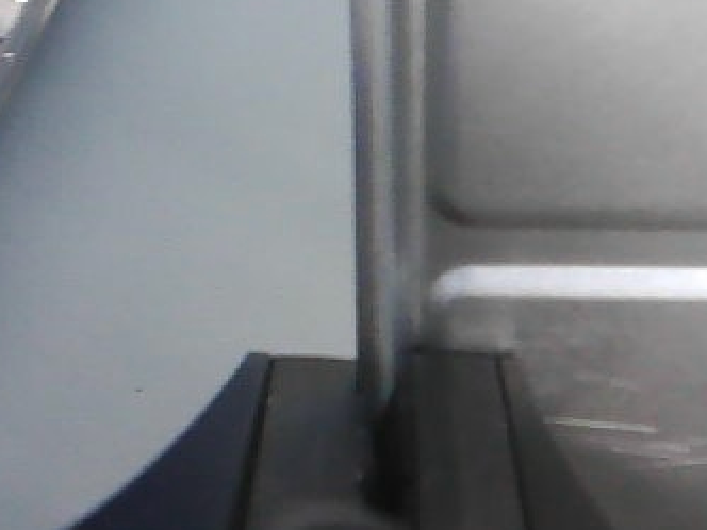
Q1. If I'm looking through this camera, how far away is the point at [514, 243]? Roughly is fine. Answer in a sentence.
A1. In this image, the depth of the point at [514, 243] is roughly 12 centimeters.

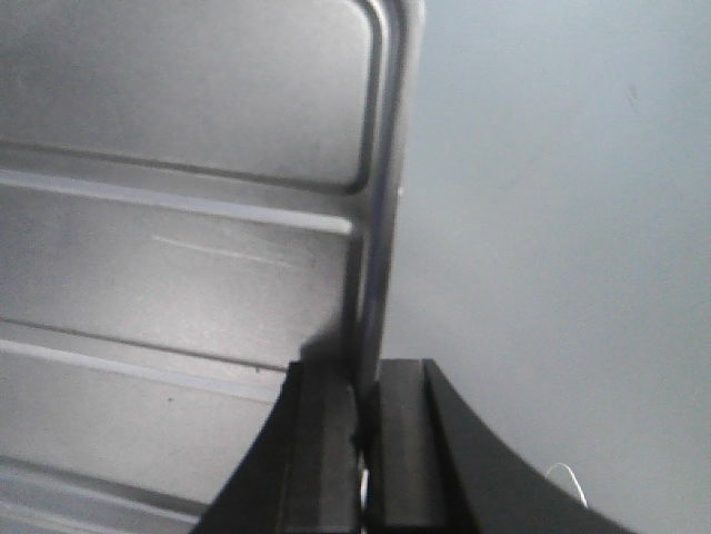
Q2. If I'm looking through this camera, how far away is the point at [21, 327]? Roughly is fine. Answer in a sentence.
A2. In this image, the depth of the point at [21, 327] is roughly 13 centimeters.

